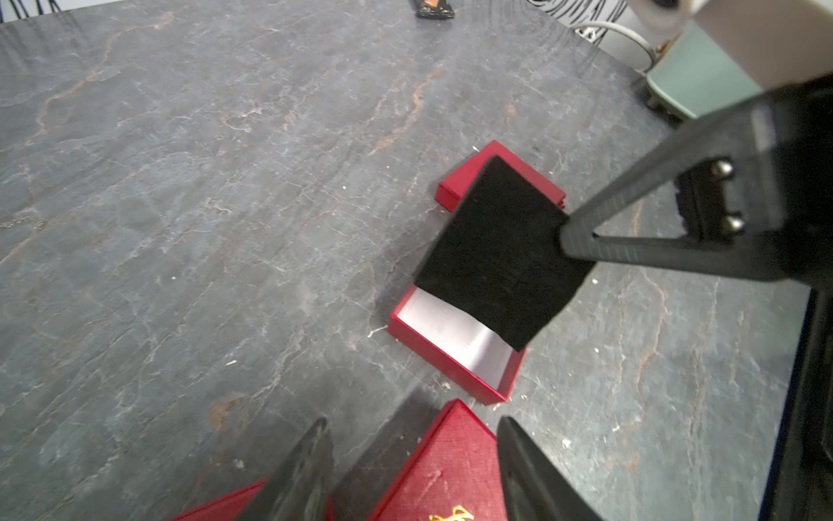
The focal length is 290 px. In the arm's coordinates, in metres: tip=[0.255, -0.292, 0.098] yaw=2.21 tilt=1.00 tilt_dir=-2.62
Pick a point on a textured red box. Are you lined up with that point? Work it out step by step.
Textured red box: pixel (449, 474)
Where the gripper would land if lowered vertically: (386, 434)
Error right in the image ≈ 0.028 m
Error up in the image ≈ -0.016 m
Image right, in the arm's axes = (cos(yaw), sin(yaw)) = (cos(2.21), sin(2.21)) = (-0.597, 0.803)
Image up, in the arm's axes = (-sin(yaw), cos(yaw)) = (-0.803, -0.597)
Move = error right · image right + error up · image up = 0.028 · (-0.597, 0.803) + (-0.016) · (-0.803, -0.597) = (-0.004, 0.032) m
Target = tip + move = (0.255, -0.292) + (-0.004, 0.032) = (0.251, -0.260) m
Distance to move = √((-0.004)² + 0.032²) = 0.032 m
Lined up (within 0.02 m)? 0.032 ≥ 0.02, so no
